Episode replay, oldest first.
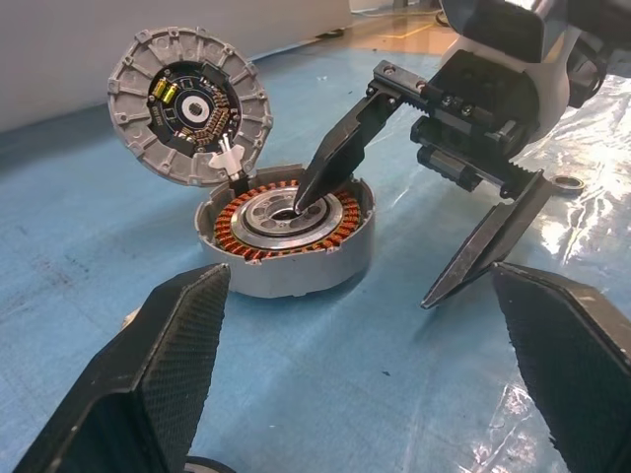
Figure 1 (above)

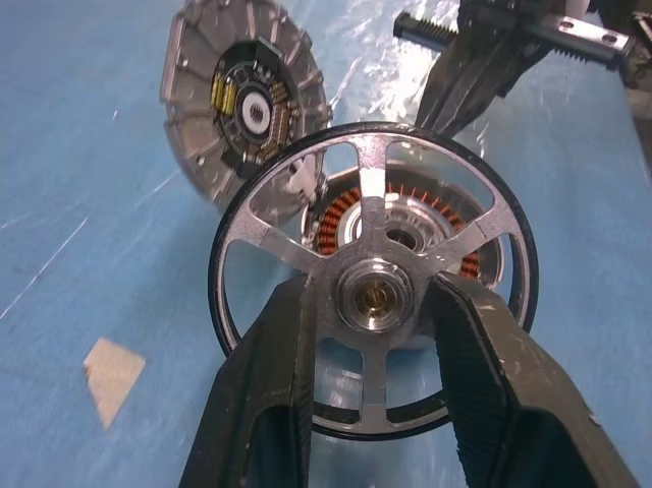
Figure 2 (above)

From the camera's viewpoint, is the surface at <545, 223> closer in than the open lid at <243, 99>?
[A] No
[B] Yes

[A] No

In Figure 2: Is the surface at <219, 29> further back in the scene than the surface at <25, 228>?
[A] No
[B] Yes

[A] No

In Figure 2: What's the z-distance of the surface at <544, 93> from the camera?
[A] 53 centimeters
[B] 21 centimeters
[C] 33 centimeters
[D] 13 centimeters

[C] 33 centimeters

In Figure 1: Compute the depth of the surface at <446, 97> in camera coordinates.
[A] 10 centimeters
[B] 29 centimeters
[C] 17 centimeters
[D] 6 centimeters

[C] 17 centimeters

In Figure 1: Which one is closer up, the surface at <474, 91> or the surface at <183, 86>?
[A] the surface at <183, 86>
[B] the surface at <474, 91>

[B] the surface at <474, 91>

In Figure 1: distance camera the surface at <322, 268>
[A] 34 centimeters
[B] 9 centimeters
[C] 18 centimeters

[C] 18 centimeters

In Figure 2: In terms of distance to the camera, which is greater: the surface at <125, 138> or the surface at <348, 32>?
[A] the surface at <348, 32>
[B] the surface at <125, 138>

[A] the surface at <348, 32>

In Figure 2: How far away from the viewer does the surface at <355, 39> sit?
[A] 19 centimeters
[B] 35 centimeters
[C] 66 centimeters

[B] 35 centimeters

